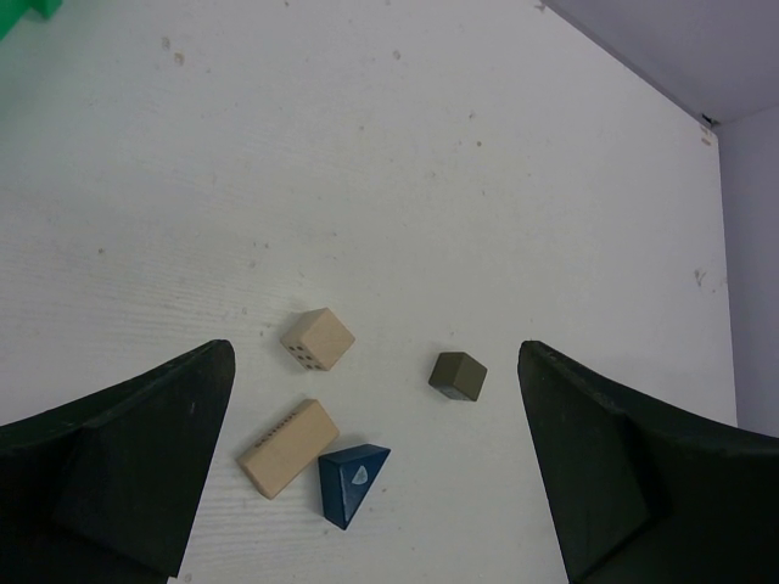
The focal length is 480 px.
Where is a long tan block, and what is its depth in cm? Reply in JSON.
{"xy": [298, 438], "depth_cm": 29.8}
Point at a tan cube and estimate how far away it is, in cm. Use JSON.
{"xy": [318, 340], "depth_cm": 29.8}
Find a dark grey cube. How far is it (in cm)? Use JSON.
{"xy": [458, 376], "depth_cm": 36.0}
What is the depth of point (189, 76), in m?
0.299
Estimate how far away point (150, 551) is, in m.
0.100
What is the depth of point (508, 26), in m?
0.494
